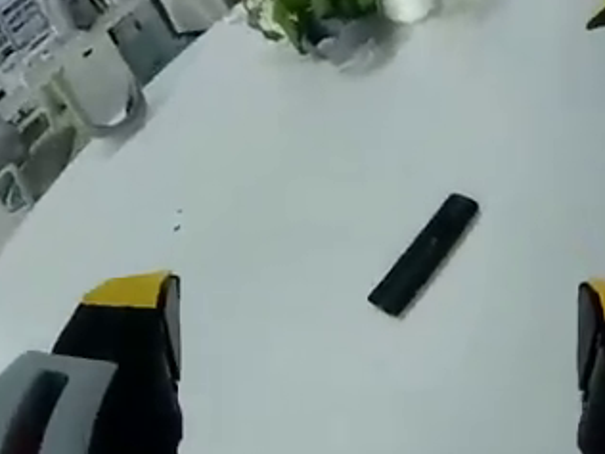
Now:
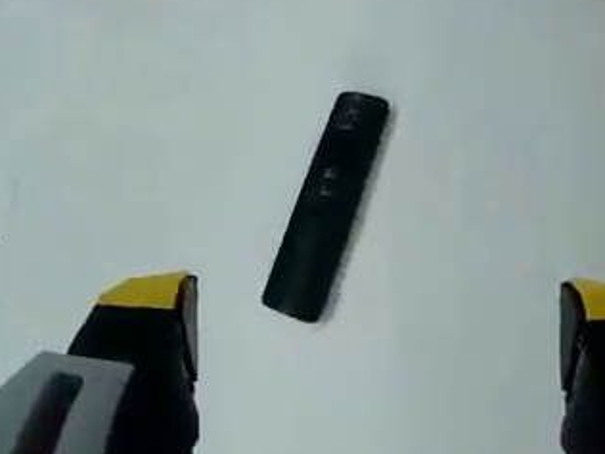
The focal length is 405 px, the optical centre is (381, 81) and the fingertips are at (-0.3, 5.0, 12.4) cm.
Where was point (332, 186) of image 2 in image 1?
[433, 248]
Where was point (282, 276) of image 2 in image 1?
[385, 287]
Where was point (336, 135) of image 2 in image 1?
[441, 218]
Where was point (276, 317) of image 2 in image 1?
[374, 311]
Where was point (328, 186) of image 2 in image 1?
[431, 248]
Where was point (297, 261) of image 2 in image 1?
[398, 281]
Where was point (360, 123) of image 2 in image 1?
[457, 213]
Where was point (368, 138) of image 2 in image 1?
[460, 223]
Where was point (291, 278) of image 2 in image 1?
[391, 289]
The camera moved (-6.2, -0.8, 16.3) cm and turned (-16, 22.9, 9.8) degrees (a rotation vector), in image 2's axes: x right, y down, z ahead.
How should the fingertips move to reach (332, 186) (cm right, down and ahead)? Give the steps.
In image 1: (433, 248)
Lens distortion: too large to triangulate
Depth ≈ 23.9 cm
Right of the camera ≈ -3.0 cm
Down from the camera ≈ 6.4 cm
From the fingertips = (right, down, depth) - fingertips = (-3.0, 6.4, 23.9) - (-0.3, 5.0, 12.4) = (-2.7, 1.4, 11.5) cm
Would the fingertips close on that exact spot? no
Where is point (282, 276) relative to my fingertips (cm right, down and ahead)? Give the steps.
In image 1: (385, 287)
Lens distortion: too large to triangulate
Depth ≈ 21.1 cm
Right of the camera ≈ -5.8 cm
Down from the camera ≈ 11.4 cm
From the fingertips = (right, down, depth) - fingertips = (-5.8, 11.4, 21.1) - (-0.3, 5.0, 12.4) = (-5.5, 6.4, 8.7) cm
Would the fingertips close on that exact spot? no
